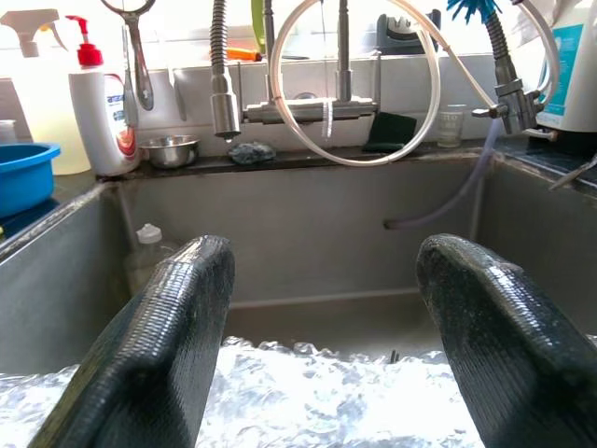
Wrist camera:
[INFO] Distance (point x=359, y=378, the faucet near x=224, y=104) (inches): 10.1
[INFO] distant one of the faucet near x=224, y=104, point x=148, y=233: point x=148, y=233
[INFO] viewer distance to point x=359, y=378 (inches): 5.9
